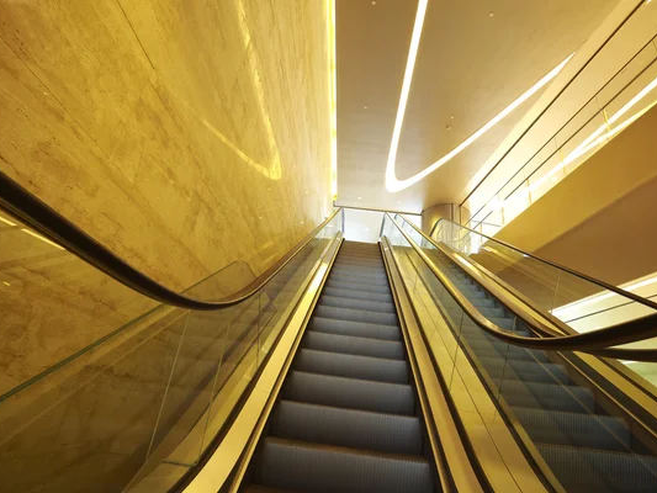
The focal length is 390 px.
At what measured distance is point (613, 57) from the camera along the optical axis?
286 inches

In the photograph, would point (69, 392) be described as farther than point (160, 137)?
No

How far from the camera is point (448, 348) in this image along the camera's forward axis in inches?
115

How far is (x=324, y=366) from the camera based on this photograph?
3.24 metres

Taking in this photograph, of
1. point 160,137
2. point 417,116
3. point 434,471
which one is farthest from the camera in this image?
point 417,116

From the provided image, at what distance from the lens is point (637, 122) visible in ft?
14.9

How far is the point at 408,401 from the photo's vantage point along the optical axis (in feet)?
9.10

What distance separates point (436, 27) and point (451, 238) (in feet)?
15.5

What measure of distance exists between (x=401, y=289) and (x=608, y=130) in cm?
375

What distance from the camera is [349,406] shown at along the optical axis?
108 inches

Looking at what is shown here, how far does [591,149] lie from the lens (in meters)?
5.66

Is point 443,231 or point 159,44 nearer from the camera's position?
point 159,44

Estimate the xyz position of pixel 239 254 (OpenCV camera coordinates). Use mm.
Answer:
(-900, 82, 3975)

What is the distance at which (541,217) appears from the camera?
661 centimetres

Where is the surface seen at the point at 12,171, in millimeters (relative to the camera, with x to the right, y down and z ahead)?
(-1161, -275, 1466)

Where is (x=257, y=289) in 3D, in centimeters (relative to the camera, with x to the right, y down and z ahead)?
(-46, 28, 254)

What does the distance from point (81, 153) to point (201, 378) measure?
1.22 m

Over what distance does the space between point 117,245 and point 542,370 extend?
237cm

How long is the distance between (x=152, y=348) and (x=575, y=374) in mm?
2087

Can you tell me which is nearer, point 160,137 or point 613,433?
point 613,433

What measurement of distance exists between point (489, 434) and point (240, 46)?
3638 mm

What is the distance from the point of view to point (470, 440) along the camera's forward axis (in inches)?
78.6

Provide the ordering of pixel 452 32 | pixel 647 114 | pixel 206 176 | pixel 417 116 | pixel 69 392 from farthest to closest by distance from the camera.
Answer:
1. pixel 417 116
2. pixel 452 32
3. pixel 647 114
4. pixel 206 176
5. pixel 69 392
